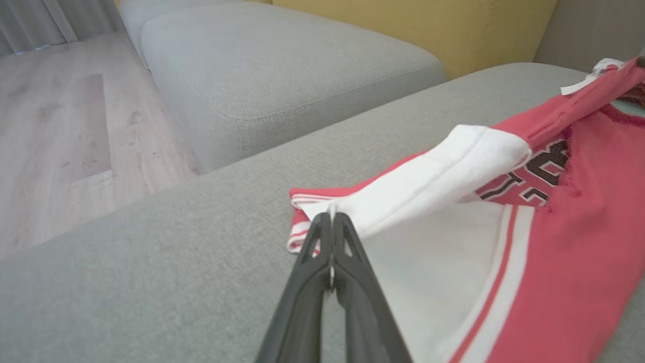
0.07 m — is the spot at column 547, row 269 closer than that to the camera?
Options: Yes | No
No
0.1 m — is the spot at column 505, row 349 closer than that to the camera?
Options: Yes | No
No
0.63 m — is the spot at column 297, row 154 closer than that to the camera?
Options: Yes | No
Yes
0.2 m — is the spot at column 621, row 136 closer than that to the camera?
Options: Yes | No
No
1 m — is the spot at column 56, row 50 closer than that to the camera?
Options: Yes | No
No
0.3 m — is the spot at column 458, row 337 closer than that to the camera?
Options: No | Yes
Yes
